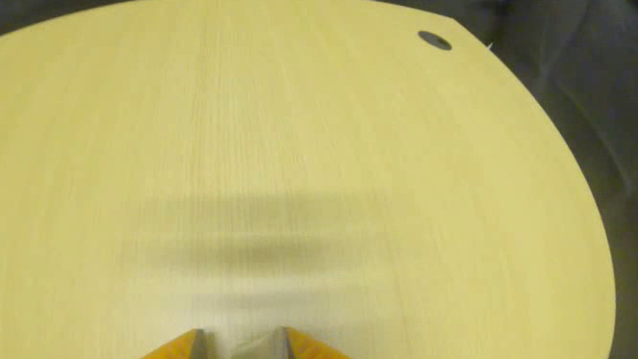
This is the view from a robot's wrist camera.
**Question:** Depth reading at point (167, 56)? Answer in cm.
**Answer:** About 24.1 cm.

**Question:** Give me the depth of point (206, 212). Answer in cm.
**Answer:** Depth: 16.7 cm.

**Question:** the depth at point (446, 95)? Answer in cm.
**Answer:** About 29.9 cm.

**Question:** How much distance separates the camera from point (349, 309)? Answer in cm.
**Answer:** Approximately 15.6 cm.

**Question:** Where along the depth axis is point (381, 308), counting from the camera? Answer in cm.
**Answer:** Point (381, 308) sits about 16.0 cm away.

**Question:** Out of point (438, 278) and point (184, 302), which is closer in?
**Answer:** I'd say point (184, 302).

